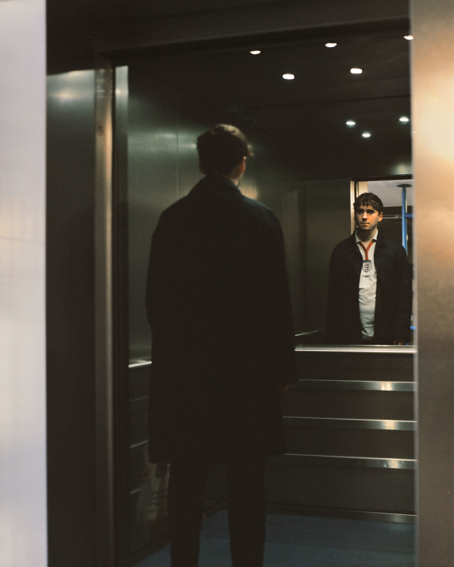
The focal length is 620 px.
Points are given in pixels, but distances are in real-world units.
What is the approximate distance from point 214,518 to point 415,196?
65.9 inches

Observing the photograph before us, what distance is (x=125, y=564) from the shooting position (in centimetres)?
304

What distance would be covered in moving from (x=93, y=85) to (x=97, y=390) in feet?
4.93

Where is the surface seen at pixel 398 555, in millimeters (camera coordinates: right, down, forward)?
(738, 1168, 2654)

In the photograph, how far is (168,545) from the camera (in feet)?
9.57

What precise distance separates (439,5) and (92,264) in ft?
6.32

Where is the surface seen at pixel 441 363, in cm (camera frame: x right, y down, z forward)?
(84, 32, 243)

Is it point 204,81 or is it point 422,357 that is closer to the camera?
point 422,357

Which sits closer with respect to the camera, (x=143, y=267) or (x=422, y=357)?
(x=422, y=357)

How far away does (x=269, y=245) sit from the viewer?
9.23 ft

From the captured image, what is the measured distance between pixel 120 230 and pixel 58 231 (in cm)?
30

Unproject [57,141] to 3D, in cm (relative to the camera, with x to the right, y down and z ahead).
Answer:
(-80, -67, 290)

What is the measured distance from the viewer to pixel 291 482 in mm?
2871

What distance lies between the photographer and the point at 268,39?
111 inches

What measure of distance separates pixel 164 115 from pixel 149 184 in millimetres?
351

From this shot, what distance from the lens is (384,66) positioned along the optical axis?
274 centimetres

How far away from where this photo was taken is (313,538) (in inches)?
110

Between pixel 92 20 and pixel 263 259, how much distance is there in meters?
1.43

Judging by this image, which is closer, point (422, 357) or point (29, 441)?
point (422, 357)

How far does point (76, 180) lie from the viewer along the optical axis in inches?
118

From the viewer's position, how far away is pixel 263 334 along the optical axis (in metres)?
2.75
